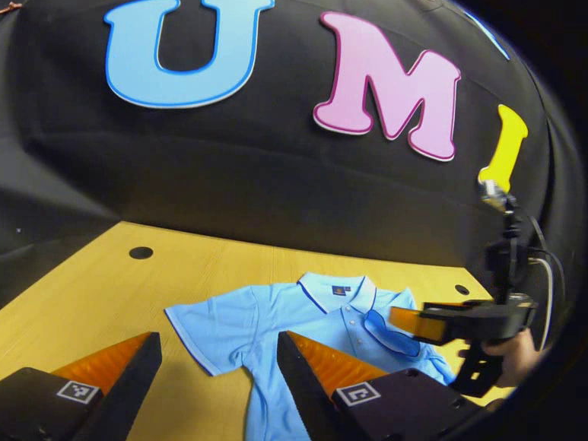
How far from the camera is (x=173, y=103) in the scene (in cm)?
34.8

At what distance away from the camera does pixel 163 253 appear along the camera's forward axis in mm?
461

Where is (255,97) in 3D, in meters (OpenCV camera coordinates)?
(-0.053, -0.240, 0.372)

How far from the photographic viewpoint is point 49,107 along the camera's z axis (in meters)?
0.276

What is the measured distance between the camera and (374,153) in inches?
17.59

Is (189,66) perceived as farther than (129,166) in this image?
No

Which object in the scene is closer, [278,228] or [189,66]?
[189,66]

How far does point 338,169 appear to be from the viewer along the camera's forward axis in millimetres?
461

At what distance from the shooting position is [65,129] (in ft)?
1.043

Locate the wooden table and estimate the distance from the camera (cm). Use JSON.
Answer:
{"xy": [78, 290], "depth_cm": 27.9}

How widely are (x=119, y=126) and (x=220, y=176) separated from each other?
9.27 inches

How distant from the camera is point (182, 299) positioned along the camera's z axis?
0.347 m

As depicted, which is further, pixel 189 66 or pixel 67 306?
pixel 189 66

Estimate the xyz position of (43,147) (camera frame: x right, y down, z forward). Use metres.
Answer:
(-0.553, -0.209, 0.318)

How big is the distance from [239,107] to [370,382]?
1.440 ft

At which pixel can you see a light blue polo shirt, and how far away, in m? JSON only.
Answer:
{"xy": [268, 313], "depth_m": 0.368}

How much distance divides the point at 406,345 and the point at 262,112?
1.635ft

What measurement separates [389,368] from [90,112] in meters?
0.733

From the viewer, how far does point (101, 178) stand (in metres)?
0.413
